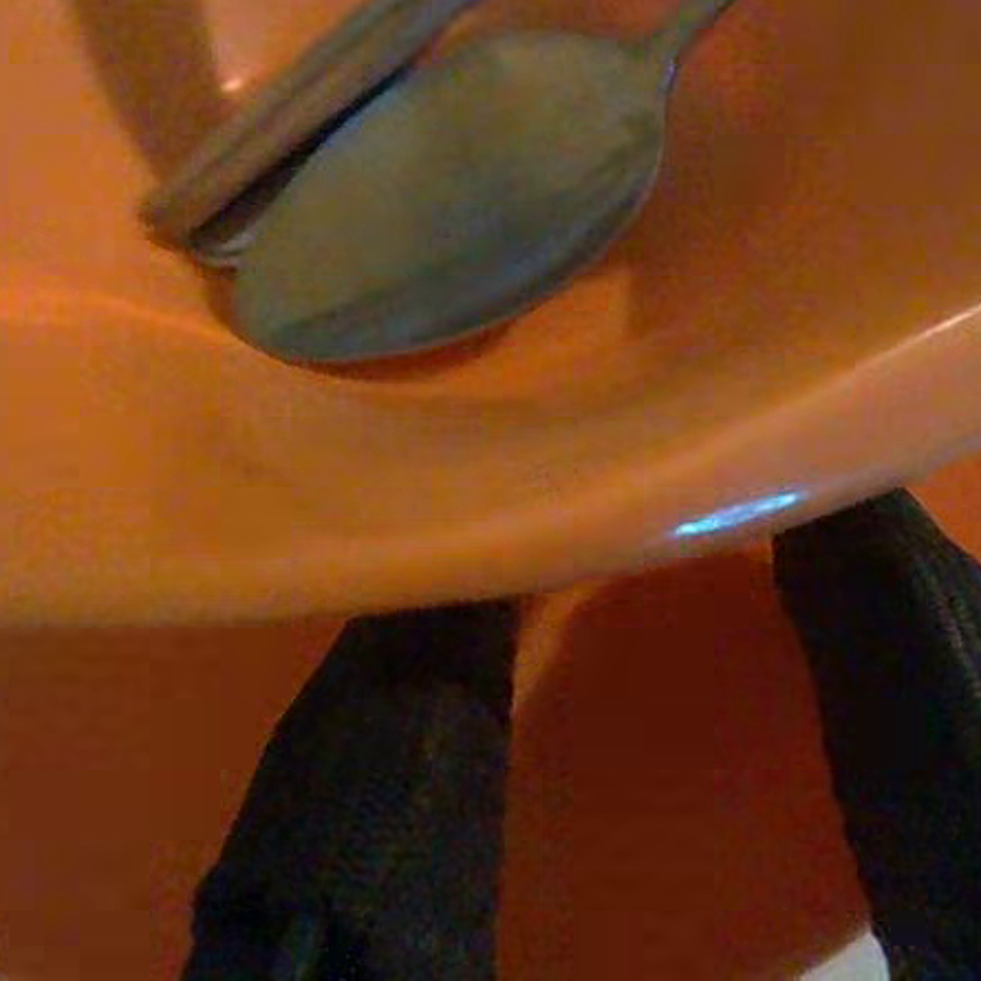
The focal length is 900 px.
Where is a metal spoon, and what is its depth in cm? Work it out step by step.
Position in the image: (497, 170)
Edges: (478, 44), (612, 239)
Span in pixels = sqrt((612 - 478)^2 + (239 - 44)^2) = 237 px
Actual span: about 2.9 cm
Distance = focal length * actual span / span in pixels = 900 * 2.9 / 237 = 11.0 cm
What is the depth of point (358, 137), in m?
0.116
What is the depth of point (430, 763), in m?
0.065
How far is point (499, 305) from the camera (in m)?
0.112
